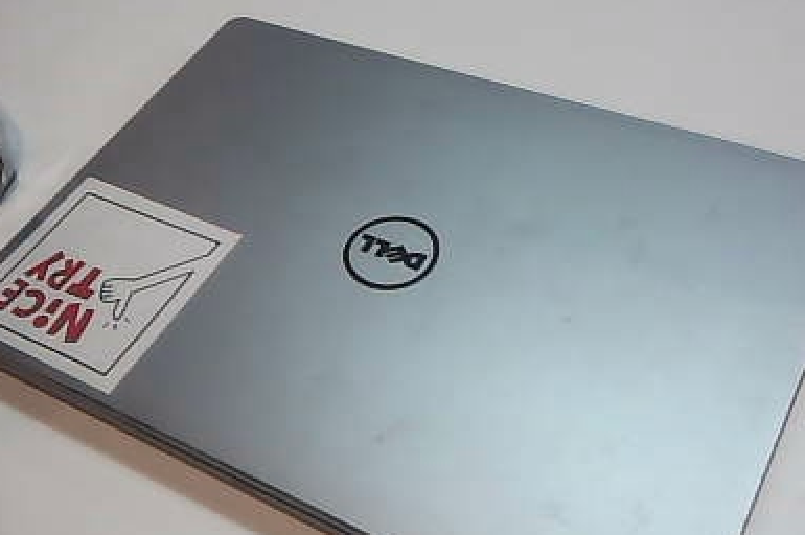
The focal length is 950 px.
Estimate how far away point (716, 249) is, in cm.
37.4
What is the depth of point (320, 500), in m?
0.331
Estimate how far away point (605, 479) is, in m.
0.321
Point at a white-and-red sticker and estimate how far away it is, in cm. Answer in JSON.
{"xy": [86, 293], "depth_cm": 40.3}
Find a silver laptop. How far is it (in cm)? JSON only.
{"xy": [494, 329], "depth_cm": 36.5}
